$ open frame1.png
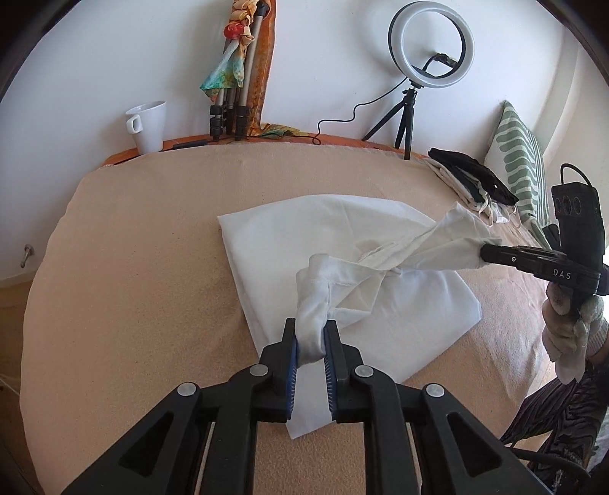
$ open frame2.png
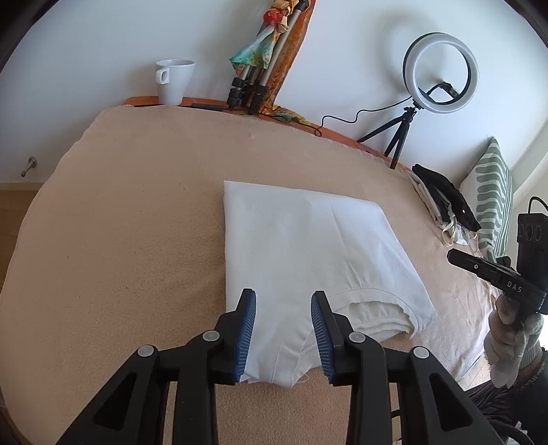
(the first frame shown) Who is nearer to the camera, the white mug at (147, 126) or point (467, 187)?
the white mug at (147, 126)

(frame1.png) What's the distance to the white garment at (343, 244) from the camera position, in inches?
8.5 inches

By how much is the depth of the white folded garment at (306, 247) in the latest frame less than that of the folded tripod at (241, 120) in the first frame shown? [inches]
6.5 inches

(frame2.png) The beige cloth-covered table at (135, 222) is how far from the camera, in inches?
7.4 inches

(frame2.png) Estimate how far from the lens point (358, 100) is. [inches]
19.5 inches

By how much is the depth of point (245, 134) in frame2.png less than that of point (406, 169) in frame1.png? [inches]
4.1 inches

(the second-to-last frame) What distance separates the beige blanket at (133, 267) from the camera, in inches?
7.1 inches

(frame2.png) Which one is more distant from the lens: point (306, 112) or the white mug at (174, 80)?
point (306, 112)

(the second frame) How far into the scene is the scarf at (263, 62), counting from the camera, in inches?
14.1 inches

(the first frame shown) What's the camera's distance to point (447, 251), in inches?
8.0 inches

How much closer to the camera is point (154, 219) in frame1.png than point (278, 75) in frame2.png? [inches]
6.8 inches

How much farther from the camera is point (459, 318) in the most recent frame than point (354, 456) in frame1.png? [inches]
5.7 inches

